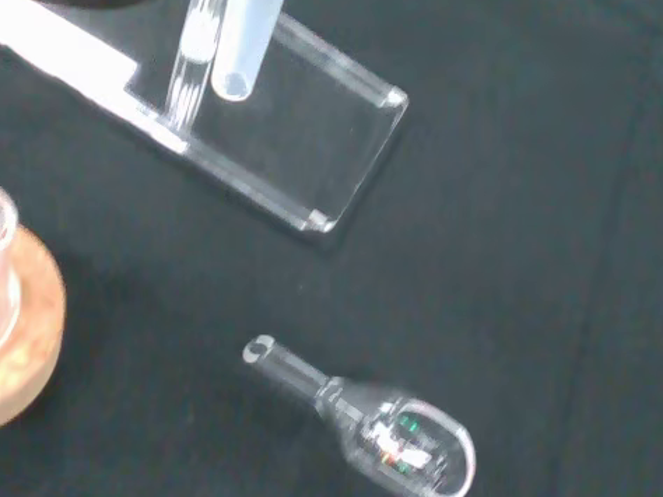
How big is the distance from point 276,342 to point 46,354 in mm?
99

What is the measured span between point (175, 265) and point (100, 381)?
60 millimetres

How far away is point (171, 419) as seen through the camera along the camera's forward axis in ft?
1.094

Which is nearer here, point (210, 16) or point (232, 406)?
point (232, 406)

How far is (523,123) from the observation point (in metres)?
0.474

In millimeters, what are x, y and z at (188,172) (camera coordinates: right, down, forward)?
(-64, -34, 388)

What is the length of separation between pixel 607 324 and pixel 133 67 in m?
0.262

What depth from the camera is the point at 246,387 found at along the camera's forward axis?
13.76 inches

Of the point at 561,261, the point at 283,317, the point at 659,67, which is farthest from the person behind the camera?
the point at 659,67

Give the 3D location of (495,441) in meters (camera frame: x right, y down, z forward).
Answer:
(0.073, 0.086, 0.375)

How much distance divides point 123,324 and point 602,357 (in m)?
0.229

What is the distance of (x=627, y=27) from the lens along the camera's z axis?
0.545 meters

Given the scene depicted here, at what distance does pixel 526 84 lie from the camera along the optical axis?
1.604ft

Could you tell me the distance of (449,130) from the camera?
0.453 metres

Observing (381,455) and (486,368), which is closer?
(381,455)

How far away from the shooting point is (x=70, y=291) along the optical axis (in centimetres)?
34.5

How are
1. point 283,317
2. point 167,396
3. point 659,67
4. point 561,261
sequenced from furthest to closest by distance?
point 659,67, point 561,261, point 283,317, point 167,396

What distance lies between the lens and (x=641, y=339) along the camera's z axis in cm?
43.0

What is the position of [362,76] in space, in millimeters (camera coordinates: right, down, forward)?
(17, -90, 450)

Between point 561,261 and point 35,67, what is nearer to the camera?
point 35,67

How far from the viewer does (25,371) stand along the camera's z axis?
0.290 metres

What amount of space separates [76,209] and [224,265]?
0.065m

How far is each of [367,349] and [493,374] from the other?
0.205 ft
